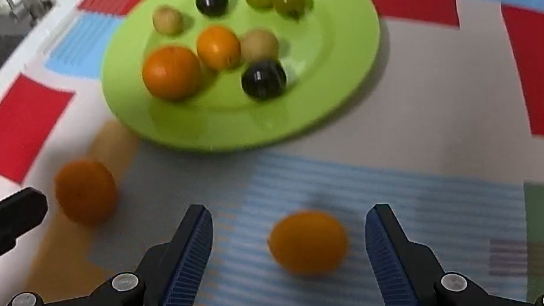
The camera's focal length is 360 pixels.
1. Sweeping a sheet leftward across the whole view, which ends up covered last: the smaller yellow-orange fruit located at (307, 242) or the tap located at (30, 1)?
the tap
2. If the tap and the smaller yellow-orange fruit located at (307, 242) were towed in a line straight toward the camera, would the smaller yellow-orange fruit located at (307, 242) be in front?
yes
3. If the image were spun a whole turn in its own plane, would the smaller yellow-orange fruit located at (307, 242) lie to the left or right of the tap?
right
